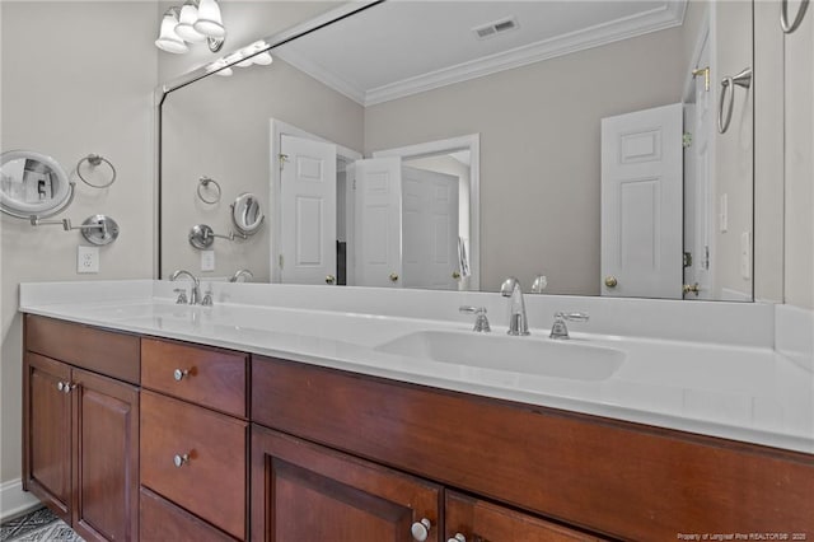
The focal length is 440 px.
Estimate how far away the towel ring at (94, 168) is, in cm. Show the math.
Edges: (74, 170), (116, 170)
Real size ≈ 19.2 cm
Size in pixels = 116 - 74 = 42 px
Distance = focal length · real size / size in pixels = 440 · 19.2 / 42 = 201.1 cm
